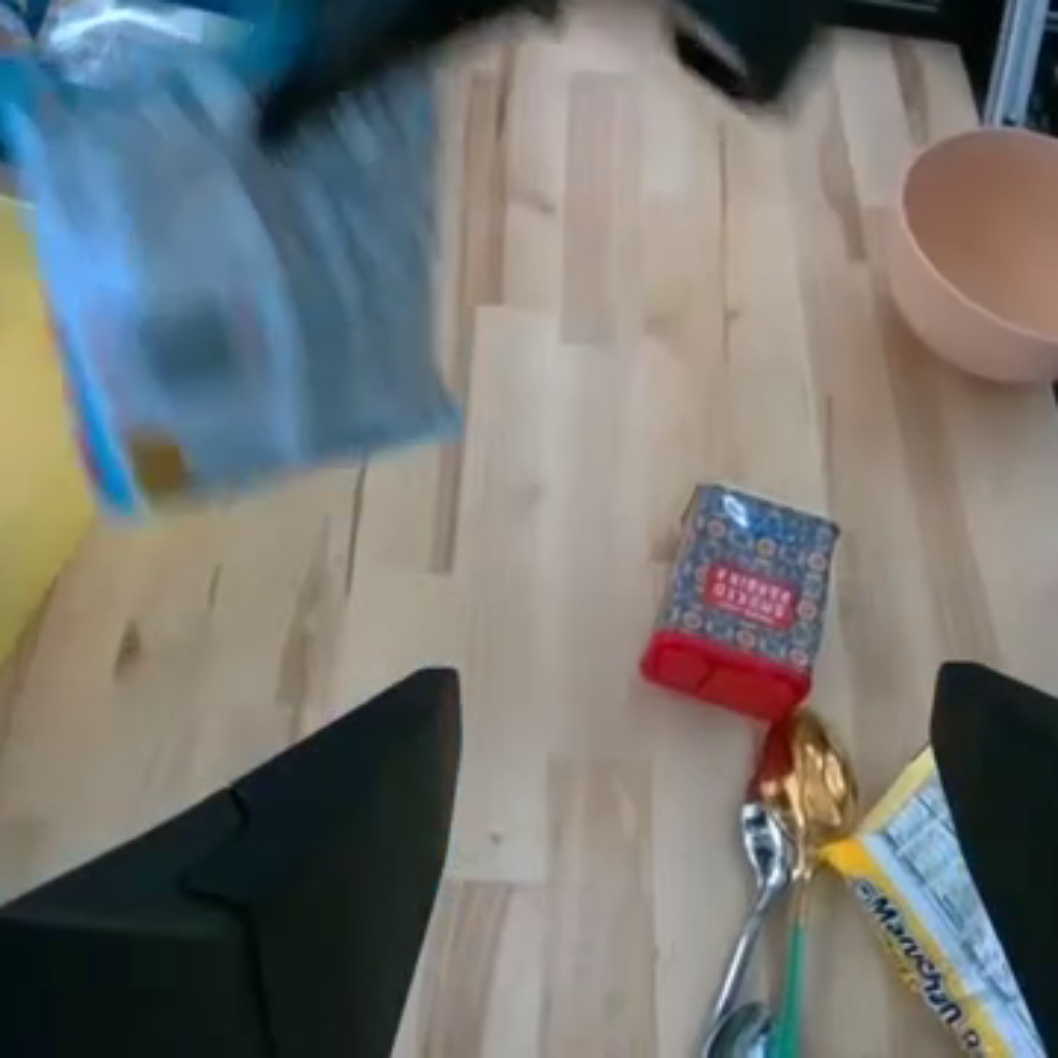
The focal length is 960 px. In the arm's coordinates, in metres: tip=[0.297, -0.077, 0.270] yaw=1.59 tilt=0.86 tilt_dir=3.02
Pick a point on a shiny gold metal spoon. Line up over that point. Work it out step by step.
Shiny gold metal spoon: pixel (797, 794)
Going straight down, the gripper lands at: (524, 946)
Gap right in the picture ~ 0.107 m
Gap up in the picture ~ 0.058 m
Picture right, in the arm's axes = (cos(yaw), sin(yaw)) = (cos(1.59), sin(1.59)) = (-0.019, 1.000)
Picture up, in the arm's axes = (-sin(yaw), cos(yaw)) = (-1.000, -0.019)
Move = gap right * picture right + gap up * picture up = 0.107 * (-0.019, 1.000) + 0.058 * (-1.000, -0.019) = (-0.060, 0.106) m
Target = tip + move = (0.297, -0.077) + (-0.060, 0.106) = (0.237, 0.029) m
Length of the move = sqrt((-0.060)**2 + 0.106**2) = 0.122 m
Lined up already (within 0.02 m)? 0.122 >= 0.02, so no
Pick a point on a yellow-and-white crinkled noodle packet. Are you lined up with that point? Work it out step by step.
Yellow-and-white crinkled noodle packet: pixel (944, 912)
Going straight down, the gripper lands at: (524, 946)
Gap right in the picture ~ 0.151 m
Gap up in the picture ~ 0.010 m
Picture right, in the arm's axes = (cos(yaw), sin(yaw)) = (cos(1.59), sin(1.59)) = (-0.019, 1.000)
Picture up, in the arm's axes = (-sin(yaw), cos(yaw)) = (-1.000, -0.019)
Move = gap right * picture right + gap up * picture up = 0.151 * (-0.019, 1.000) + 0.010 * (-1.000, -0.019) = (-0.013, 0.151) m
Target = tip + move = (0.297, -0.077) + (-0.013, 0.151) = (0.284, 0.074) m
Length of the move = sqrt((-0.013)**2 + 0.151**2) = 0.152 m
Lined up (within 0.02 m)? 0.152 >= 0.02, so no
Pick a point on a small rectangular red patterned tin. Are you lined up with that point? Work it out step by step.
Small rectangular red patterned tin: pixel (744, 587)
Going straight down, the gripper lands at: (524, 946)
Gap right in the picture ~ 0.082 m
Gap up in the picture ~ 0.133 m
Picture right, in the arm's axes = (cos(yaw), sin(yaw)) = (cos(1.59), sin(1.59)) = (-0.019, 1.000)
Picture up, in the arm's axes = (-sin(yaw), cos(yaw)) = (-1.000, -0.019)
Move = gap right * picture right + gap up * picture up = 0.082 * (-0.019, 1.000) + 0.133 * (-1.000, -0.019) = (-0.135, 0.079) m
Target = tip + move = (0.297, -0.077) + (-0.135, 0.079) = (0.162, 0.002) m
Length of the move = sqrt((-0.135)**2 + 0.079**2) = 0.156 m
Lined up (within 0.02 m)? 0.156 >= 0.02, so no
